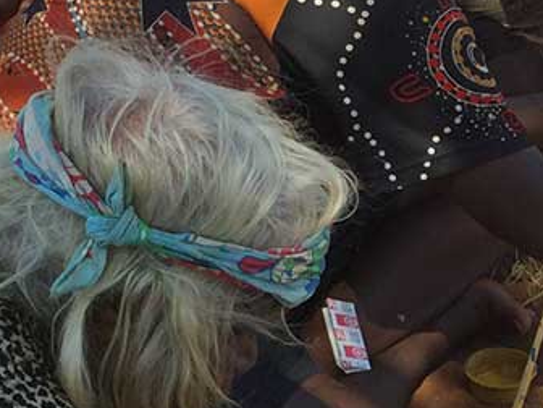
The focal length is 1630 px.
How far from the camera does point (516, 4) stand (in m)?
3.57

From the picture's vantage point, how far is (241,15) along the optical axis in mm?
2352

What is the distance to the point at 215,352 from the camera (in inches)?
73.3

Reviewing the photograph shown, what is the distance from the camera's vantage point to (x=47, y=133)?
1.81 m

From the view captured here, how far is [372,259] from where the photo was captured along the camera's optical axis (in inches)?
119

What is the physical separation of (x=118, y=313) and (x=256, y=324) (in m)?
0.17

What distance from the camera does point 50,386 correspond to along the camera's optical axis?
6.10ft

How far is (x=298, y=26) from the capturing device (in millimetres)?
2335

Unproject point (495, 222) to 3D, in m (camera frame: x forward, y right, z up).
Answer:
(2.46, 0.34, -0.03)

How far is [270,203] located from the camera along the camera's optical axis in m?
1.81

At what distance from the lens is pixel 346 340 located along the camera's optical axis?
2.33m

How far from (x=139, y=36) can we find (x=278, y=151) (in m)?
0.47

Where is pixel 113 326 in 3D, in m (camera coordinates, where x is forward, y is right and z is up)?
(1.83, -0.16, -0.13)

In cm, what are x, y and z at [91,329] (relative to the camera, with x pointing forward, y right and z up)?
(183, -19, -13)

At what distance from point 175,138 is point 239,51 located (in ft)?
1.94
